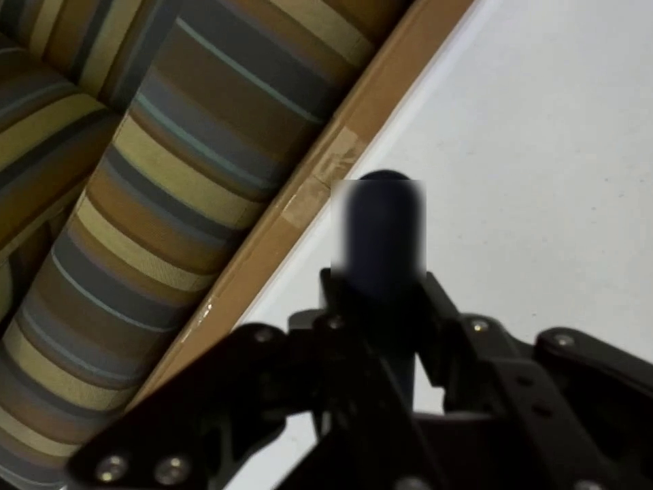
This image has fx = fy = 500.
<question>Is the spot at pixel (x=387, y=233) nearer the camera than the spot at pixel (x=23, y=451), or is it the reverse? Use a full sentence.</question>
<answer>Comparing how far the spot at pixel (x=387, y=233) and the spot at pixel (x=23, y=451) are from the camera, the nearer is the spot at pixel (x=387, y=233).</answer>
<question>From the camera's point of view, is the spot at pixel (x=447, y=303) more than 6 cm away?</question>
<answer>yes</answer>
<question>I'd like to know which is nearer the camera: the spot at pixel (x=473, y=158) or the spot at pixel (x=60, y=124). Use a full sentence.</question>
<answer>Of the spot at pixel (x=473, y=158) and the spot at pixel (x=60, y=124), the camera is closer to the spot at pixel (x=473, y=158).</answer>
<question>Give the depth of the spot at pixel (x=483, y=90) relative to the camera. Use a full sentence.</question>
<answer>The spot at pixel (x=483, y=90) appears at a camera distance of 26.0 cm.</answer>
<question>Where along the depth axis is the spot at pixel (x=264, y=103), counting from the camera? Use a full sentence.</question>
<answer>Along the camera's viewing axis, the spot at pixel (x=264, y=103) is 32.5 cm out.</answer>
